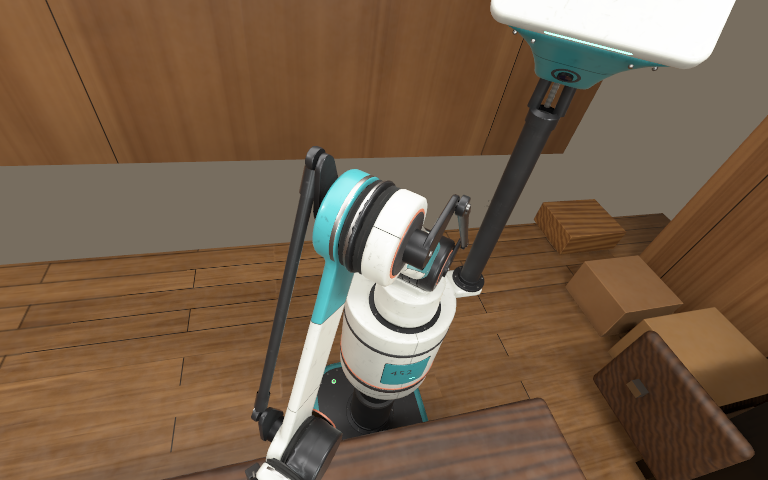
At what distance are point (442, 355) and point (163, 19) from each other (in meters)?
2.52

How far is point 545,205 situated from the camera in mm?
2760

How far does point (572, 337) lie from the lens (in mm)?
2164

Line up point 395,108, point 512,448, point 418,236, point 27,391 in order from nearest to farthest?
point 418,236 → point 512,448 → point 27,391 → point 395,108

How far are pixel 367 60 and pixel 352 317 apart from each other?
226.6 cm

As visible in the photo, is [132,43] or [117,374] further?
[132,43]

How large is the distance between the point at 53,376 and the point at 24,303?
50.3 centimetres

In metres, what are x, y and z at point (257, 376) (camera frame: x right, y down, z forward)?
(-0.605, 0.653, 1.766)

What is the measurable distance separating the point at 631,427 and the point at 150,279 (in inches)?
99.17

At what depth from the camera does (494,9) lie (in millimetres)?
479

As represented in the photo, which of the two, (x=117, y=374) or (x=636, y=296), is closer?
(x=117, y=374)

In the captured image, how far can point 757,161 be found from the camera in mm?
1924

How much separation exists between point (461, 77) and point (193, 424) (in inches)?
111.43

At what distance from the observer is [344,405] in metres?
1.53

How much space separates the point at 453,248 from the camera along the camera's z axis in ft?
2.66

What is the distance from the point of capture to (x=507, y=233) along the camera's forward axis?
2750mm

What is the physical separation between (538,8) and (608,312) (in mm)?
2104

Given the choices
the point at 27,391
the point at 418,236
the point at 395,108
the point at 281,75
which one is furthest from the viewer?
the point at 395,108

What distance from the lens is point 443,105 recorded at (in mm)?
3031

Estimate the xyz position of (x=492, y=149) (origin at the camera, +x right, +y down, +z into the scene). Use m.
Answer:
(1.025, -0.855, 3.487)

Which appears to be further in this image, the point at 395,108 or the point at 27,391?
the point at 395,108

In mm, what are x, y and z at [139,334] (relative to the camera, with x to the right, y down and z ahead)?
(-1216, 470, 1836)

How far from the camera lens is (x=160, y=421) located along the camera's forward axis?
157.8cm
